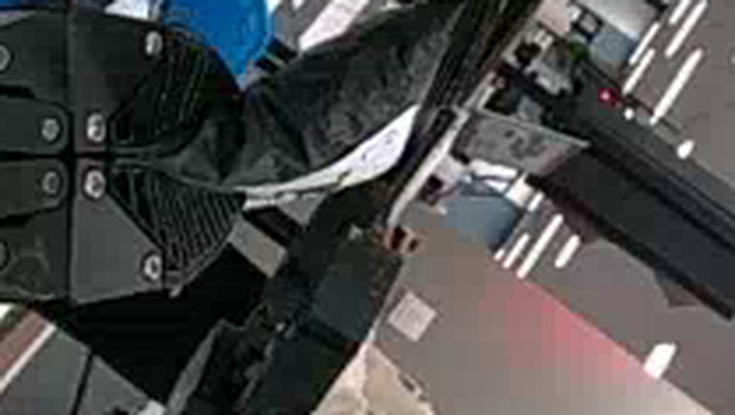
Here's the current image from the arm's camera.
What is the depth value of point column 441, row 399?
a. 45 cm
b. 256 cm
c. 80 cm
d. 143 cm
b
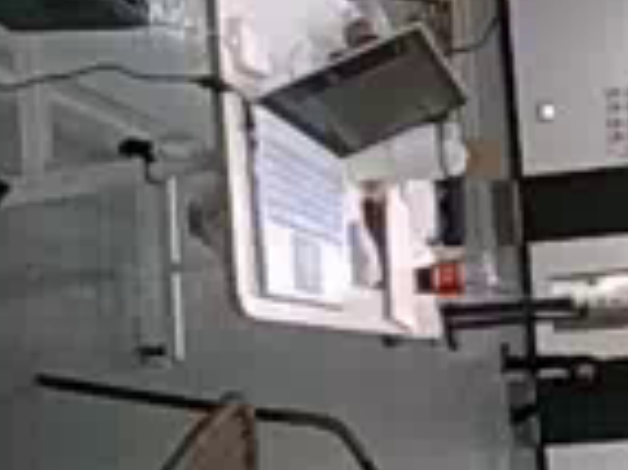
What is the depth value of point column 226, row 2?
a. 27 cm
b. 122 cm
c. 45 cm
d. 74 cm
b
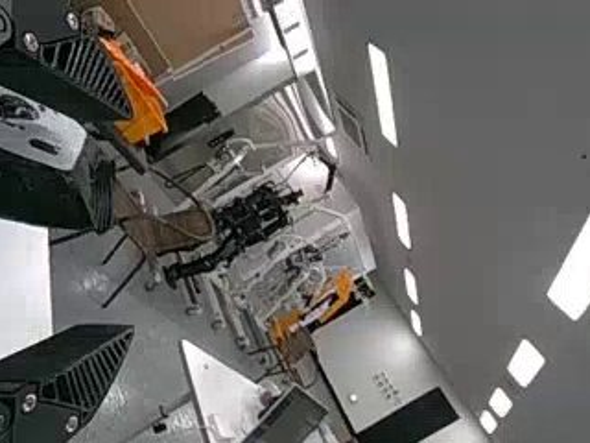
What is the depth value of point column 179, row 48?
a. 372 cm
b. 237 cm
a
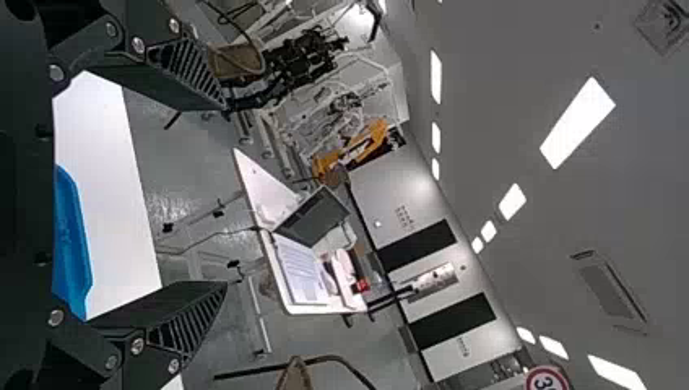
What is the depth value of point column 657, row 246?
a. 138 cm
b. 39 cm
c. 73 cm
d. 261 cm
d
